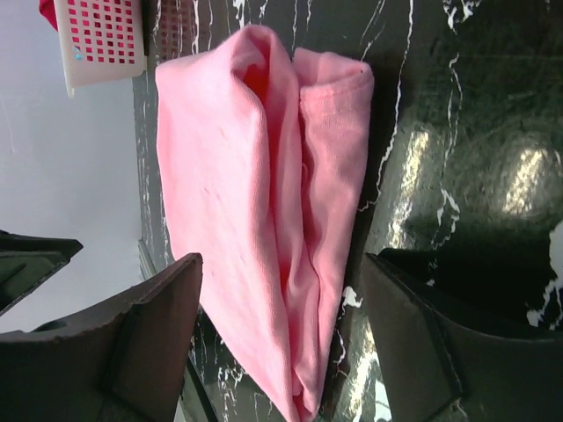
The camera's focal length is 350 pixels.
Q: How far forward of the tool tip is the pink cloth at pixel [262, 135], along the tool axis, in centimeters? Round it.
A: 4 centimeters
